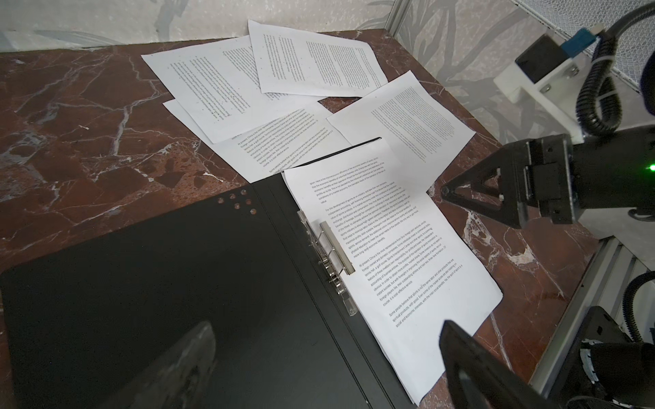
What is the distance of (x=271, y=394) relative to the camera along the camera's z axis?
0.705 feet

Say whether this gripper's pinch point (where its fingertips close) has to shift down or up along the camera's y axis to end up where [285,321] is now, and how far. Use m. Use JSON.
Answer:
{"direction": "down", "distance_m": 0.067}

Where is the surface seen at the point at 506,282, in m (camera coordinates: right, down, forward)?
(0.274, 0.113, 0.351)

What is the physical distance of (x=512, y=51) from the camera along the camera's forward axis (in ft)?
1.671

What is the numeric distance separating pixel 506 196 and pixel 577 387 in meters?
0.290

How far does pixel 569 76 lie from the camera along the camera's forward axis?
19.8 centimetres

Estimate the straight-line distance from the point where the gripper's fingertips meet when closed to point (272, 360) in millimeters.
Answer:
172

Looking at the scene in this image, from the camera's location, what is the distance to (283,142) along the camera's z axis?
0.365m

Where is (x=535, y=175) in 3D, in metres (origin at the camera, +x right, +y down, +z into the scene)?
(0.176, -0.022, 0.193)

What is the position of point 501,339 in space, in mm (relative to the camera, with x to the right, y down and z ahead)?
(233, 169, 305)

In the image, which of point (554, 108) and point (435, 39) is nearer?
point (554, 108)

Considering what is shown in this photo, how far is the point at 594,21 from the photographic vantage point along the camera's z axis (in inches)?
15.89

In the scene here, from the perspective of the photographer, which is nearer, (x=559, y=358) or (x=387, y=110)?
(x=559, y=358)

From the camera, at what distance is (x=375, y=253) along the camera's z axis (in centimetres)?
31.4

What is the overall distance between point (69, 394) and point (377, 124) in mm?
495

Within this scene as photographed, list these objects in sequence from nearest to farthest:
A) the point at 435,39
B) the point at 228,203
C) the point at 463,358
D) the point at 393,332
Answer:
the point at 463,358
the point at 393,332
the point at 228,203
the point at 435,39

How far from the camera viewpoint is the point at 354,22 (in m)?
0.628

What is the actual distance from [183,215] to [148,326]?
10.9 centimetres

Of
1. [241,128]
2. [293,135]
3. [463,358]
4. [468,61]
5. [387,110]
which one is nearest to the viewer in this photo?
[463,358]

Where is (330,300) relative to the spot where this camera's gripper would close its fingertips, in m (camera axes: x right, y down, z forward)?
(0.006, 0.055, 0.175)

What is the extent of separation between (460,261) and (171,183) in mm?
412

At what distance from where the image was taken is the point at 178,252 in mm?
250

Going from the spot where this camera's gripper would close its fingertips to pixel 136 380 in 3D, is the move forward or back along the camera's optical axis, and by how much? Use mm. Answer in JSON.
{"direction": "back", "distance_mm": 29}

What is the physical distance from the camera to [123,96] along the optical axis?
0.328 metres

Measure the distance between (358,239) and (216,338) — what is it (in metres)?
0.193

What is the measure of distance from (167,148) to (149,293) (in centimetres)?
17.7
